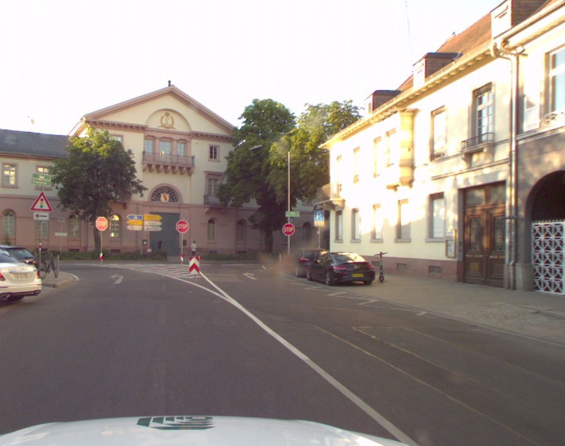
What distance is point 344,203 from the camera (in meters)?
31.3

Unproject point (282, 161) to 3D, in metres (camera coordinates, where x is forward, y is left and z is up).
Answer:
(39.09, 0.36, 4.95)

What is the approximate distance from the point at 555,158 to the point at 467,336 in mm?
9281

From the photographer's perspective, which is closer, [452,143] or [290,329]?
[290,329]

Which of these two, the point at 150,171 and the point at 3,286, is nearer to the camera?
the point at 3,286

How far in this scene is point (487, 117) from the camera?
1947 centimetres

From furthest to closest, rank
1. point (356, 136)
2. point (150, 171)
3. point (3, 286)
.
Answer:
point (150, 171)
point (356, 136)
point (3, 286)

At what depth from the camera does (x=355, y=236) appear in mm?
30102

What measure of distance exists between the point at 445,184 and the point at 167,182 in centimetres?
3208

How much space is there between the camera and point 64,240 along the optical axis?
134 ft

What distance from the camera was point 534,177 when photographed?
1700 centimetres

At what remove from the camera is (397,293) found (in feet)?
53.9

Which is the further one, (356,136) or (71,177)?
(71,177)

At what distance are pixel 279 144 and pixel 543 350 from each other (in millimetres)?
31549

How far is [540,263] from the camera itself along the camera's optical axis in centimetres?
1730

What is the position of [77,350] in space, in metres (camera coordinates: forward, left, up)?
(6.11, 2.93, -1.82)

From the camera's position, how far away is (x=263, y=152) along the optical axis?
42.3 meters

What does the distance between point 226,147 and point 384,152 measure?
29006 mm

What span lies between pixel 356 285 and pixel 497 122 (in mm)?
7440

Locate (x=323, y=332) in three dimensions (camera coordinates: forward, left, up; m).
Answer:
(8.58, -0.65, -1.93)

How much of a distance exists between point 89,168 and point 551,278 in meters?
31.8

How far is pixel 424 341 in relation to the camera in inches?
327

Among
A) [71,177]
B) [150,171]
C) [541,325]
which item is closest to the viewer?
[541,325]
